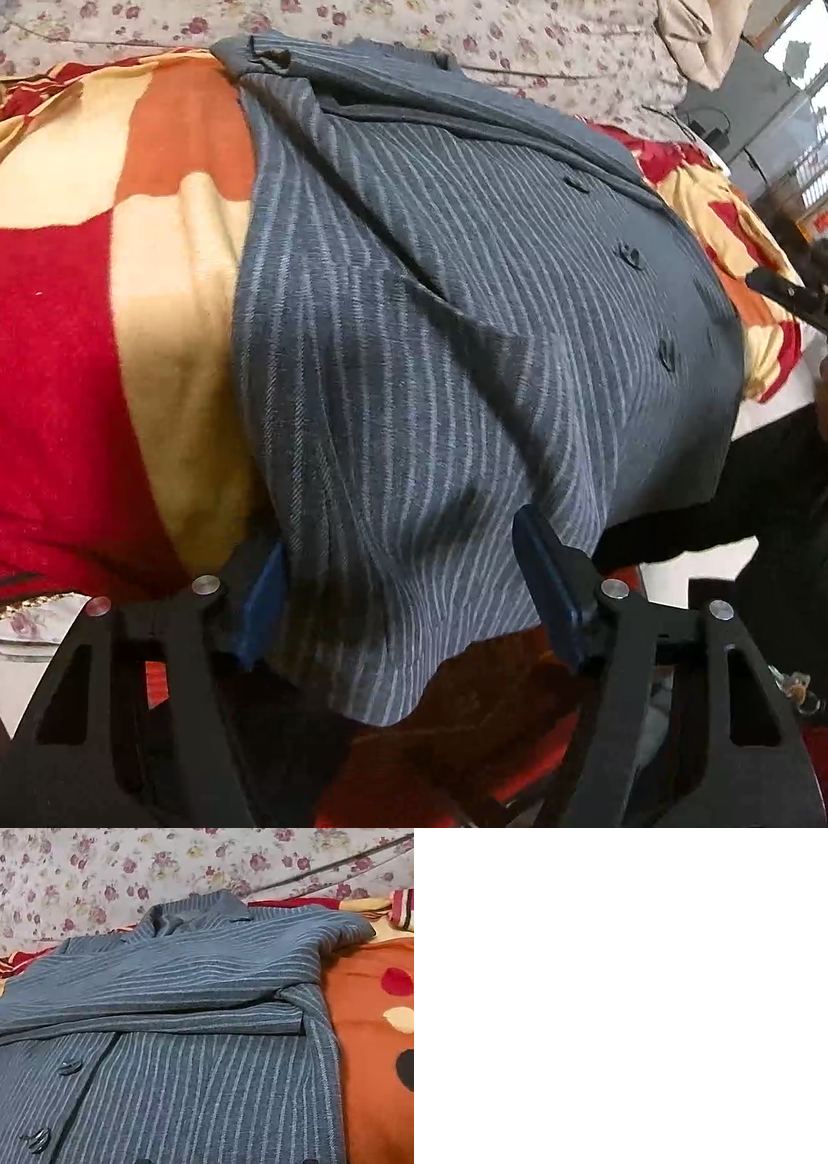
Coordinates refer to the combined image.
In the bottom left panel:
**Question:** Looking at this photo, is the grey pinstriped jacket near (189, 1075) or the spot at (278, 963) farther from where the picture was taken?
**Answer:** The spot at (278, 963).

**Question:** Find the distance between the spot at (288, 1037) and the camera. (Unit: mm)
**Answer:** 224 mm.

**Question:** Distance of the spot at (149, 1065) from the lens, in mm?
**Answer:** 240 mm.

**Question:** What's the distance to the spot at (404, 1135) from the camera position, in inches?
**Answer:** 5.9 in.

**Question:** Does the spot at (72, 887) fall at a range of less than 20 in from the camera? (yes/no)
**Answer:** No.

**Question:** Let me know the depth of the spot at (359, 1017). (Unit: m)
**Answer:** 0.231 m.

